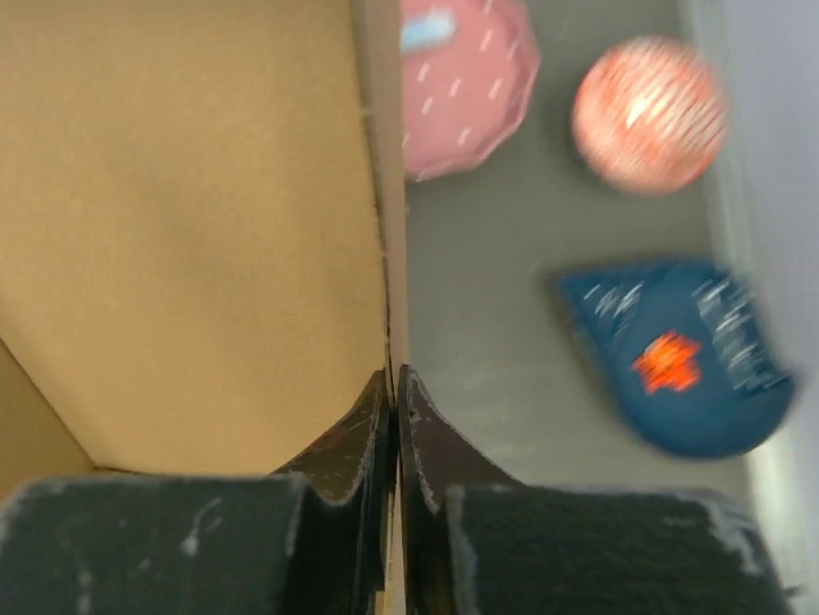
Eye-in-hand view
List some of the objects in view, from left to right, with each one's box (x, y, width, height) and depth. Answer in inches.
1. pink polka dot plate: [402, 0, 138, 181]; 17.0 in
2. orange ball: [572, 36, 155, 157]; 15.3 in

